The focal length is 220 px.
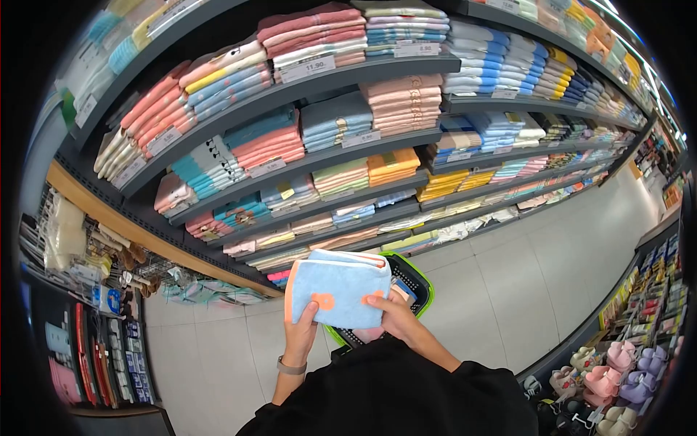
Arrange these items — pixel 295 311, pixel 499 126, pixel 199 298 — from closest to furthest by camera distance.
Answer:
pixel 295 311, pixel 499 126, pixel 199 298

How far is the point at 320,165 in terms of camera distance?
0.619m

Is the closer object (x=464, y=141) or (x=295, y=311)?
(x=295, y=311)

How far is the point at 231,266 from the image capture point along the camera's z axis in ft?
3.026

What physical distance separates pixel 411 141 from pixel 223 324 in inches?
69.73

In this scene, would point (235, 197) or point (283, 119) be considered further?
point (235, 197)

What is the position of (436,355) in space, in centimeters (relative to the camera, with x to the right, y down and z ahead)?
(15.1, 23.8, 36.7)

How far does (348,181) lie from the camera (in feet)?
2.271

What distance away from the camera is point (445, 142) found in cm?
63.5

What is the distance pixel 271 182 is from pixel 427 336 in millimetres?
584

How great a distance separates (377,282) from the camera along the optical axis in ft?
1.235

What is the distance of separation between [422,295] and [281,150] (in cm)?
97.4

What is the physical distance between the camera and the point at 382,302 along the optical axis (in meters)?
0.371

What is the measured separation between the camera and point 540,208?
1.442 metres

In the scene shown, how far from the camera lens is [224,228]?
705 mm

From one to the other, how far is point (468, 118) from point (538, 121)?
0.404 metres

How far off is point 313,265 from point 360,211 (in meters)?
0.511

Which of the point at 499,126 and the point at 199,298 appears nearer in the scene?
the point at 499,126

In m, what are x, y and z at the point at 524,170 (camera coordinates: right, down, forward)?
(0.872, -0.326, 0.896)

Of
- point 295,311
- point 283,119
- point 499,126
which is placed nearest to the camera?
point 295,311

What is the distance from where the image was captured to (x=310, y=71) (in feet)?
1.045

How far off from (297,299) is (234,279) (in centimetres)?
80.7

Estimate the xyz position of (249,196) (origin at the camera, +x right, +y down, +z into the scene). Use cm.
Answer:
(-34.6, -11.2, 63.2)
